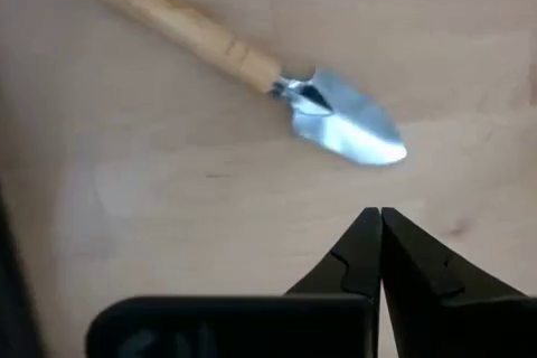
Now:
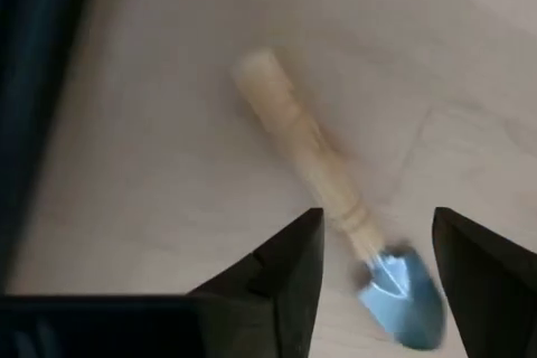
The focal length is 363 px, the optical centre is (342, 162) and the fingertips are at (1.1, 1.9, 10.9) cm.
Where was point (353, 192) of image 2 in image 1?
[225, 30]
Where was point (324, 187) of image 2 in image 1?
[190, 29]
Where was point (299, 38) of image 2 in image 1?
out of view
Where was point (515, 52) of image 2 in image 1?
out of view
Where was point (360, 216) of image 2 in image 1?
[242, 48]
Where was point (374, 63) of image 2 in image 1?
out of view
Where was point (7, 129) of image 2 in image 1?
out of view
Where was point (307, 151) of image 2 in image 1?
[158, 8]
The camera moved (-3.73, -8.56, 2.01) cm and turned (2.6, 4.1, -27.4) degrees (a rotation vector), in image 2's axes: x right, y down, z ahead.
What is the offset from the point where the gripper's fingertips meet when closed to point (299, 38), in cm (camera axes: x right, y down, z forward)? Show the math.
Same point in image 1: out of view, so can't triangulate
Estimated depth ≈ 14.2 cm
Right of the camera = (x - centre x) × depth / focal length = (299 - 342) × 14.2 / 363 = -1.7 cm
Down from the camera = (y - centre y) × depth / focal length = (38 - 162) × 14.2 / 363 = -4.9 cm
From the fingertips = (right, down, depth) - fingertips = (-1.7, -4.9, 14.2) - (1.1, 1.9, 10.9) = (-2.8, -6.8, 3.3) cm
If I closed now, would that point be between the fingertips? no
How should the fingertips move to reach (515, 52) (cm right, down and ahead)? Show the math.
Same point in image 1: out of view, so can't triangulate
Estimated depth ≈ 16.6 cm
Right of the camera = (x - centre x) × depth / focal length = (515 - 342) × 16.6 / 363 = 7.9 cm
Down from the camera = (y - centre y) × depth / focal length = (52 - 162) × 16.6 / 363 = -5.0 cm
From the fingertips = (right, down, depth) - fingertips = (7.9, -5.0, 16.6) - (1.1, 1.9, 10.9) = (6.8, -6.9, 5.7) cm
If I closed now, would that point be between the fingertips? no
